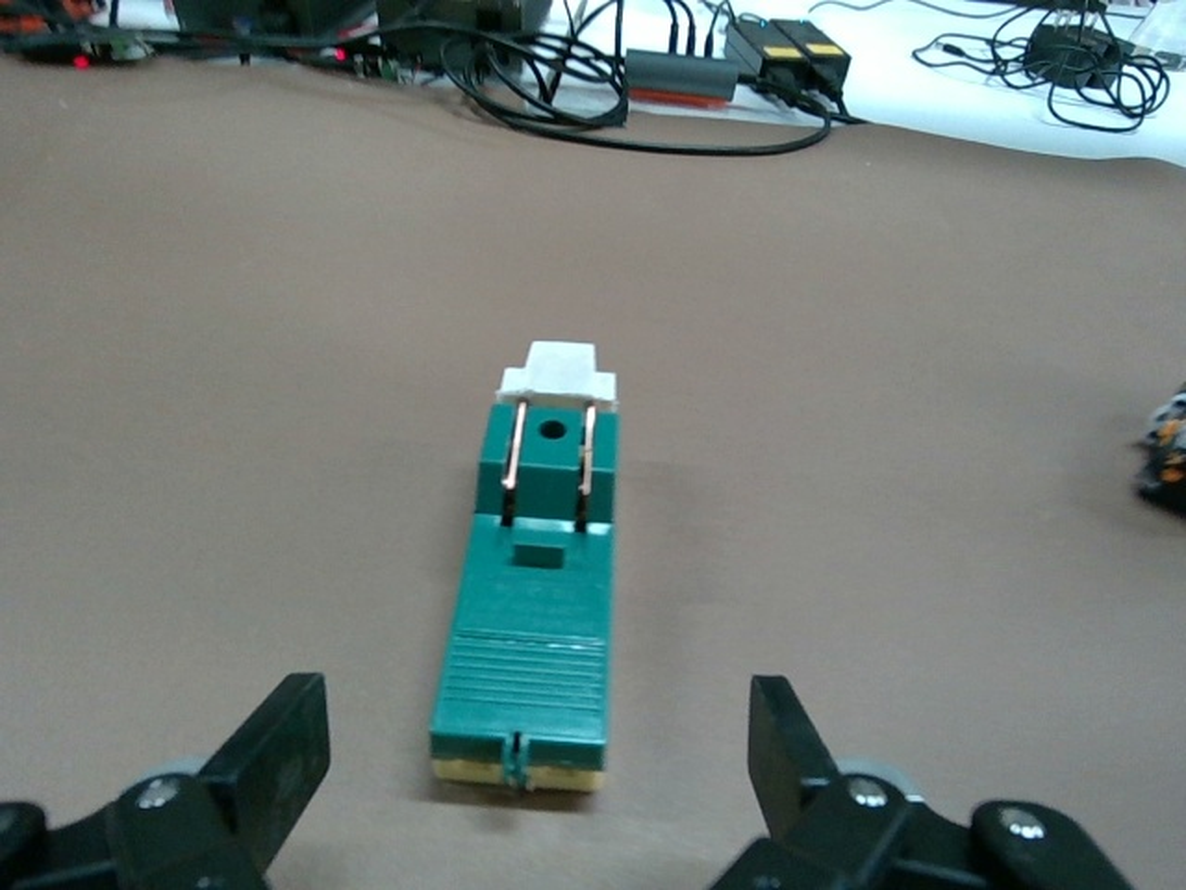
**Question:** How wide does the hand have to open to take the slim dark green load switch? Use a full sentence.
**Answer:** To fit around the slim dark green load switch, the fingers should spread 4.1 centimetres.

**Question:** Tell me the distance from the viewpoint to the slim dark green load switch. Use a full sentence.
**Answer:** The distance between the lens and the slim dark green load switch is 17.3 centimetres.

